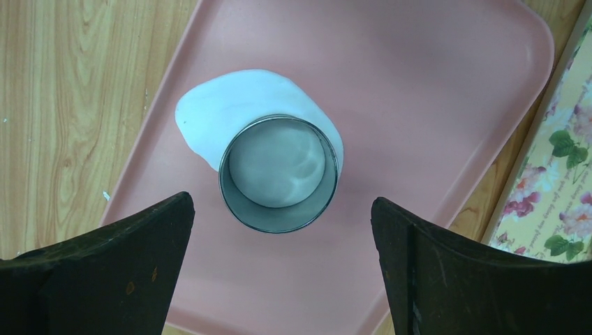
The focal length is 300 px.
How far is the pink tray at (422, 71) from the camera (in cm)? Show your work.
Actual span ~ 26.1 cm
Edges: (125, 167), (486, 167)
Span in pixels = 486 - 125 = 361 px
Distance from the camera = focal length * actual span / span in pixels = 300 * 26.1 / 361 = 21.7 cm
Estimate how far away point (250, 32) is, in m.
0.185
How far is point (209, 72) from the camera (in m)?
0.188
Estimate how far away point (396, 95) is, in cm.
20.5
